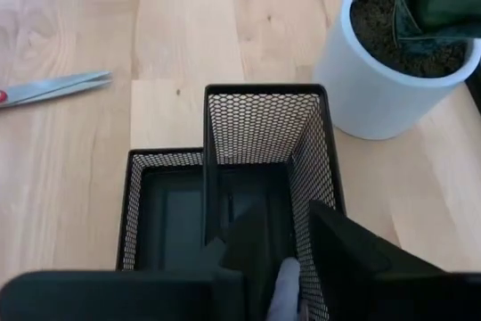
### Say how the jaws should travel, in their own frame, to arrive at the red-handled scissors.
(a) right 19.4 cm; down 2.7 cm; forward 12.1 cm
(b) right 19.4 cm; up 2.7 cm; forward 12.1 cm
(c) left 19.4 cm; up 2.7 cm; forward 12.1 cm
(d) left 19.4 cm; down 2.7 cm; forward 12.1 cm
c

